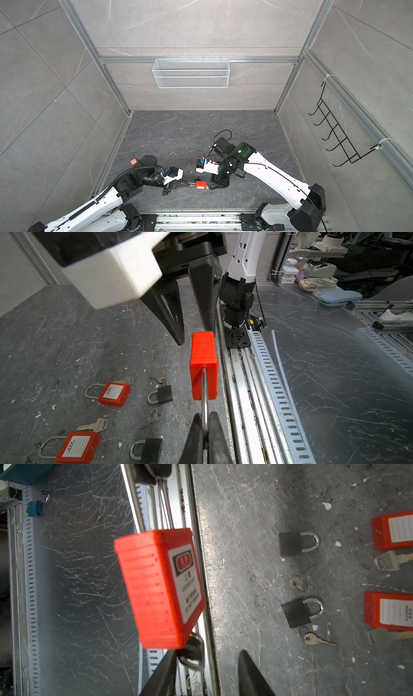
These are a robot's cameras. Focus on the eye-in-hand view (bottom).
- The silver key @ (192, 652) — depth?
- Maybe 3.2 inches.
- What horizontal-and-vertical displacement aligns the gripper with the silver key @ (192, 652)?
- Shift it 0.2 inches left and 0.6 inches up.
